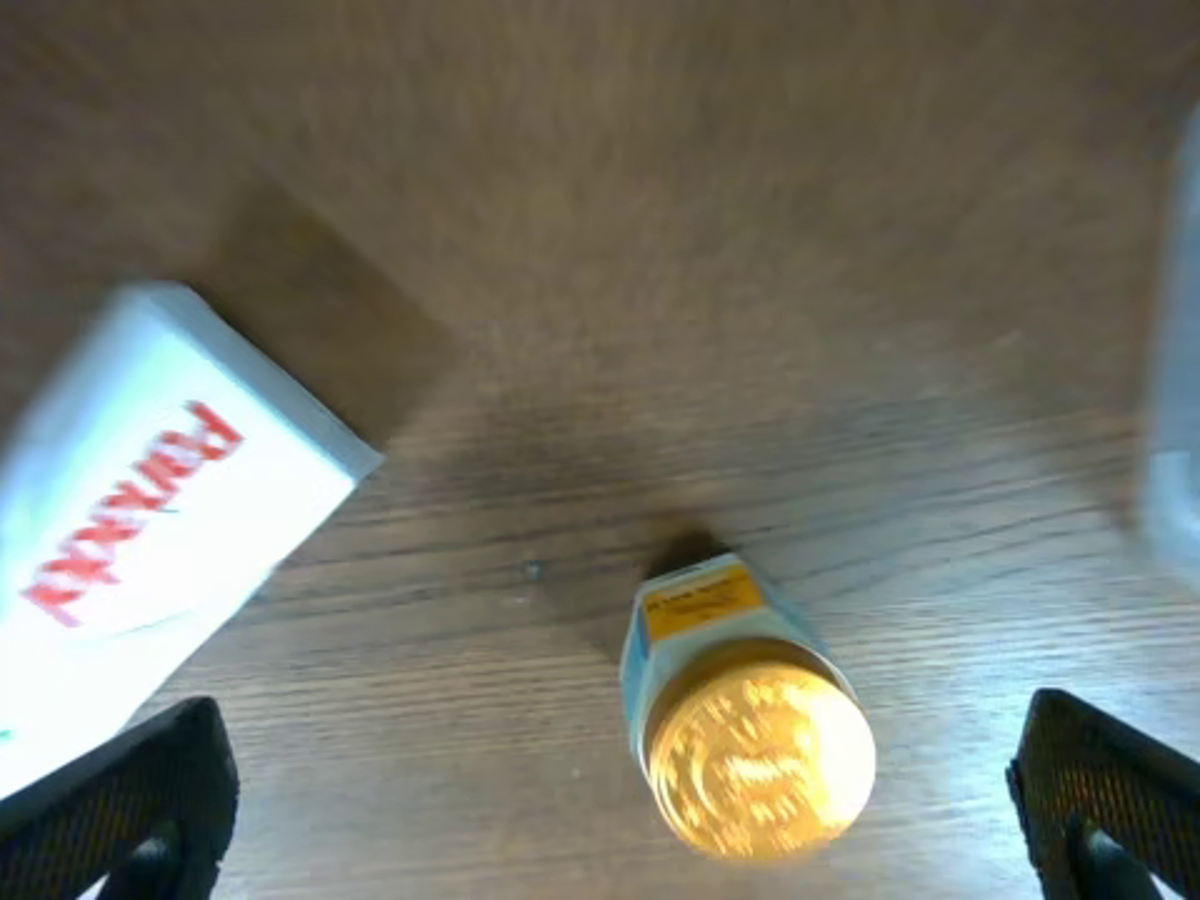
### Does the container seen at (x=743, y=716) fit in 1.9 centimeters of space side to side? True or false?
false

### Sanity check: how long is the container seen at (x=743, y=716) really?
roughly 6.0 centimeters

